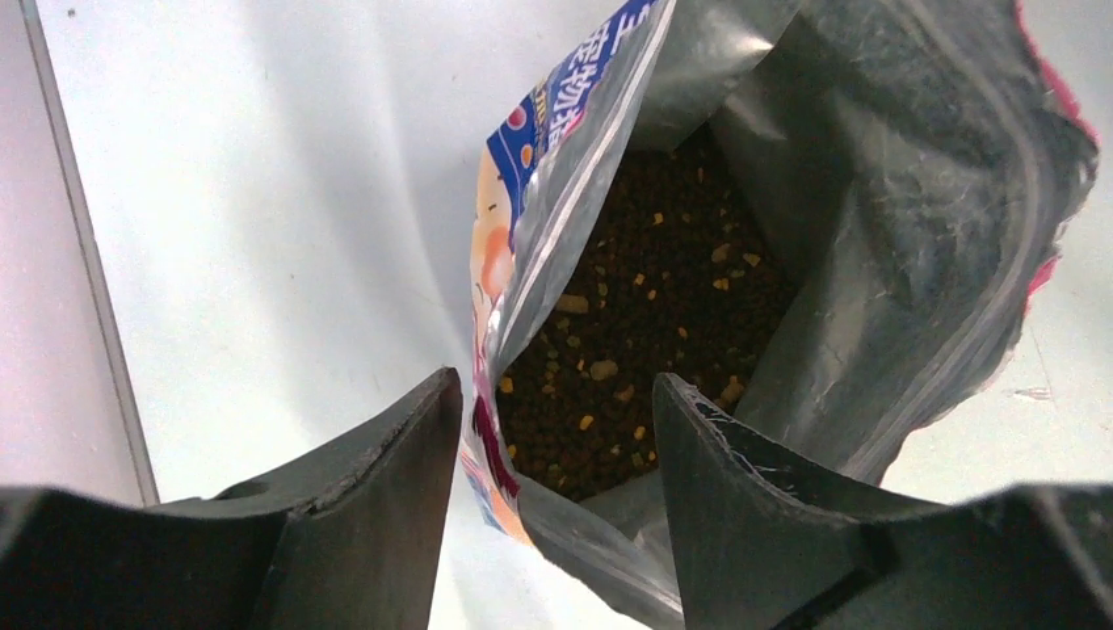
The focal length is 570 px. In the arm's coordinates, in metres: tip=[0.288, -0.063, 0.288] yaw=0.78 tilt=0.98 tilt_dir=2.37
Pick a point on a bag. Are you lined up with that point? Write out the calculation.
Bag: at (886, 108)
Spot straight below the gripper: (563, 377)
Error right in the image ≈ 0.114 m
Error up in the image ≈ 0.094 m
Image right, in the arm's axes = (cos(yaw), sin(yaw)) = (cos(0.78), sin(0.78)) = (0.711, 0.703)
Image up, in the arm's axes = (-sin(yaw), cos(yaw)) = (-0.703, 0.711)
Move = error right × image right + error up × image up = 0.114 × (0.711, 0.703) + 0.094 × (-0.703, 0.711) = (0.015, 0.147) m
Target = tip + move = (0.288, -0.063) + (0.015, 0.147) = (0.303, 0.084) m
Distance to move = √(0.015² + 0.147²) = 0.148 m
Lined up (within 0.02 m)? 0.148 ≥ 0.02, so no
